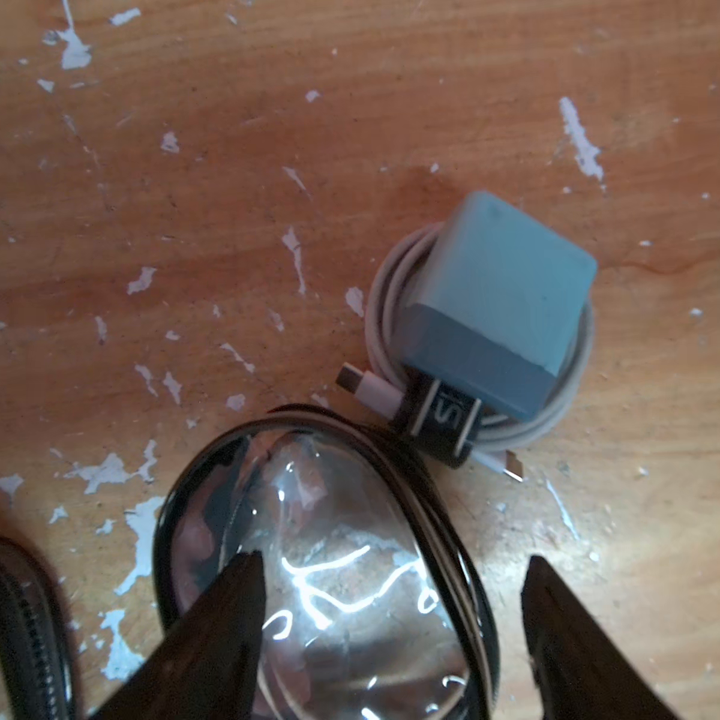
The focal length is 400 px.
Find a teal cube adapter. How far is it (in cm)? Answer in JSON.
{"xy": [492, 306], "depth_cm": 10.0}
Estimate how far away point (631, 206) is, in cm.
13.4
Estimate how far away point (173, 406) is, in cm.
13.4
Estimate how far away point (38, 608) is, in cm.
12.8
